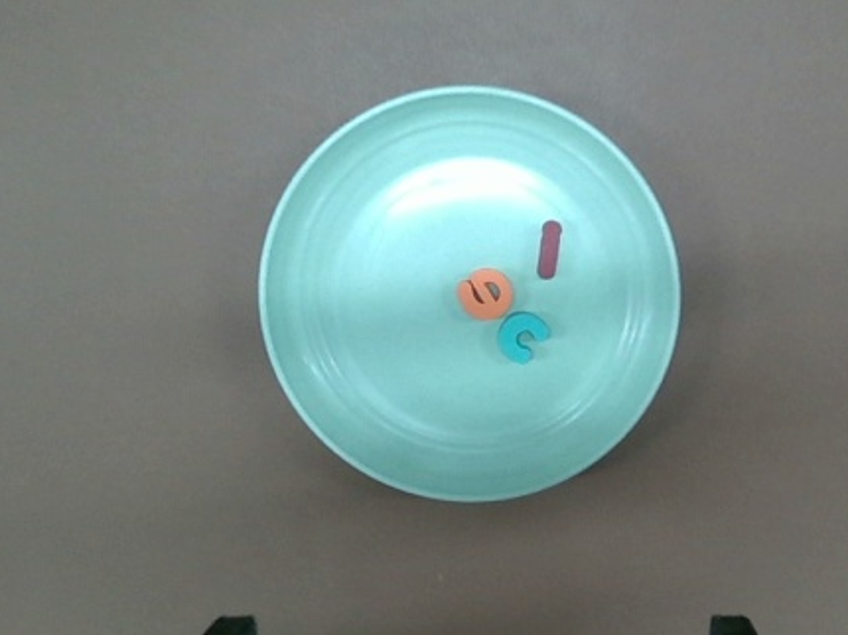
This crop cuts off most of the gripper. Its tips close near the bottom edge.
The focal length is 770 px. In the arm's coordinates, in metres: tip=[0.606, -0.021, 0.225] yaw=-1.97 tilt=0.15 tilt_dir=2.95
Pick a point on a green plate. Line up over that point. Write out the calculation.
Green plate: pixel (324, 397)
Where the gripper would land: (499, 361)
Offset right in the image ≈ -0.086 m
Offset up in the image ≈ -0.012 m
Image right, in the arm's axes = (cos(yaw), sin(yaw)) = (cos(-1.97), sin(-1.97)) = (-0.389, -0.921)
Image up, in the arm's axes = (-sin(yaw), cos(yaw)) = (0.921, -0.389)
Move = offset right × image right + offset up × image up = -0.086 × (-0.389, -0.921) + (-0.012) × (0.921, -0.389) = (0.022, 0.084) m
Target = tip + move = (0.606, -0.021) + (0.022, 0.084) = (0.628, 0.063) m
Length of the move = √(0.022² + 0.084²) = 0.087 m
Lined up before the move (within 0.02 m)? 0.087 ≥ 0.02, so no
